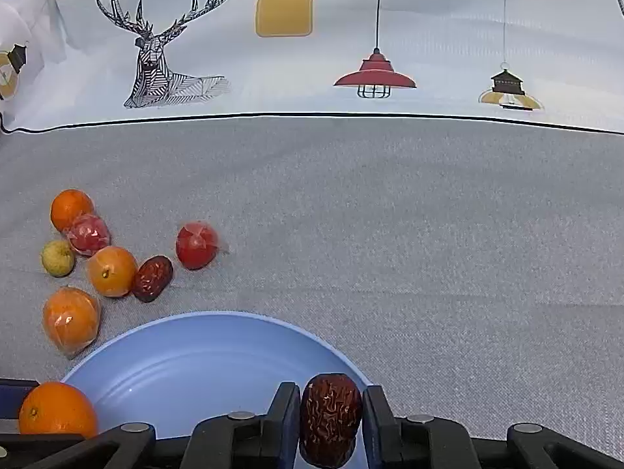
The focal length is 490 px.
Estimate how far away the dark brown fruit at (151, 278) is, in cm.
33.6
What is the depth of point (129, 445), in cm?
8.2
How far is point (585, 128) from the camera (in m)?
0.411
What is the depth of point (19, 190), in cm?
40.3
